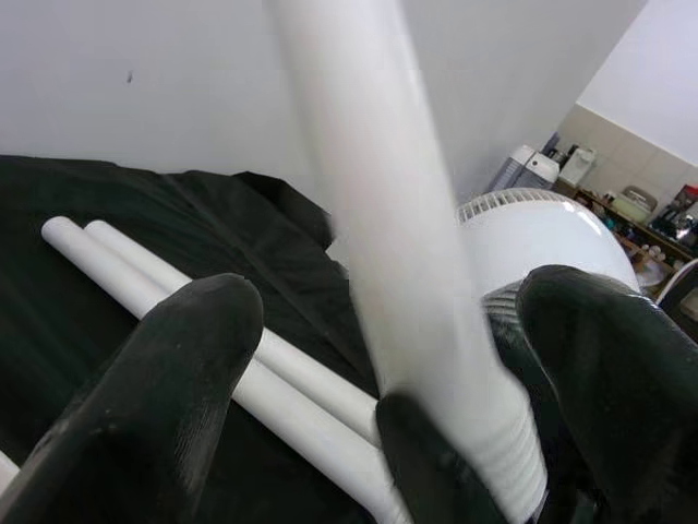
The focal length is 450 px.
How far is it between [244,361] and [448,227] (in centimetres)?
5.3

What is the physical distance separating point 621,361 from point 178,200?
547mm

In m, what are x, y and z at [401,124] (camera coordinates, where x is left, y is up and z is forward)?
(-0.012, 0.031, 0.102)

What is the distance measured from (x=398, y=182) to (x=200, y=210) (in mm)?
496

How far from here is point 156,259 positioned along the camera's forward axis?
415mm

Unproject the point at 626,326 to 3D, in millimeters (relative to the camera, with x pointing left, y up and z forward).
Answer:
(-43, -10, 69)

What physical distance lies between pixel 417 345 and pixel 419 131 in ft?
0.162

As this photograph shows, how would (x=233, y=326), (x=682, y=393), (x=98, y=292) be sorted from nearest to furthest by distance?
1. (x=682, y=393)
2. (x=233, y=326)
3. (x=98, y=292)

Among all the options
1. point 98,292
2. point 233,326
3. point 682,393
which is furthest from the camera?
point 98,292

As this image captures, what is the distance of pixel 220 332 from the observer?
7.6cm

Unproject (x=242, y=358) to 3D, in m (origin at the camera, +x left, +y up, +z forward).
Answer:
(0.020, -0.018, 0.083)

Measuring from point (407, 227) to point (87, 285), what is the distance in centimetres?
35.1

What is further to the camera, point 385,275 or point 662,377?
point 385,275

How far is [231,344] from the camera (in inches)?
3.06

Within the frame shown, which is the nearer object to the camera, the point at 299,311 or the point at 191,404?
the point at 191,404

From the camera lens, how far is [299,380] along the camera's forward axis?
0.372 metres

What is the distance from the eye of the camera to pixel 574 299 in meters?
0.081

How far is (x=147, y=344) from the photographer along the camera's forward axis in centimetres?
6.5

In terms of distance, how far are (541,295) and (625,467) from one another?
35 mm

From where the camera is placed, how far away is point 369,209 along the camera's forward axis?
0.097 meters

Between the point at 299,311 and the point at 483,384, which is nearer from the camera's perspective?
the point at 483,384

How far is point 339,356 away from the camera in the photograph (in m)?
0.437

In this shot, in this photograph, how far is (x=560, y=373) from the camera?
3.20 inches
